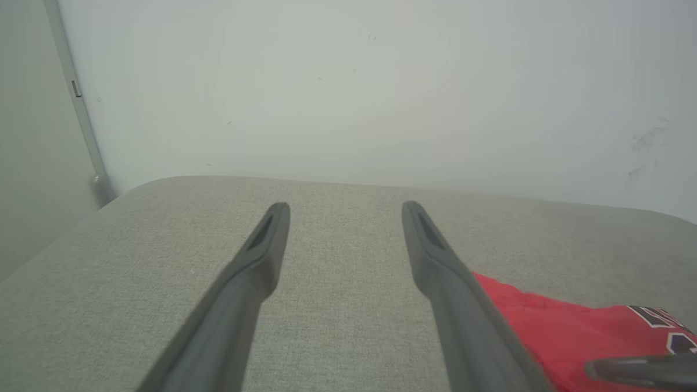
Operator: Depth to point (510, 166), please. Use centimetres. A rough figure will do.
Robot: About 71 centimetres
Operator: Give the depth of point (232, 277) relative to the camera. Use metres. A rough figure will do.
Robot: About 0.07 metres
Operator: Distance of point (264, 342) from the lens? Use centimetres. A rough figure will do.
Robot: About 23 centimetres
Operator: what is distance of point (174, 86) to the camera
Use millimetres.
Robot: About 638 millimetres
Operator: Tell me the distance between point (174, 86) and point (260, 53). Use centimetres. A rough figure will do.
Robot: About 21 centimetres
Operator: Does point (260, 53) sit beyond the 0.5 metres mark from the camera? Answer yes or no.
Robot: Yes
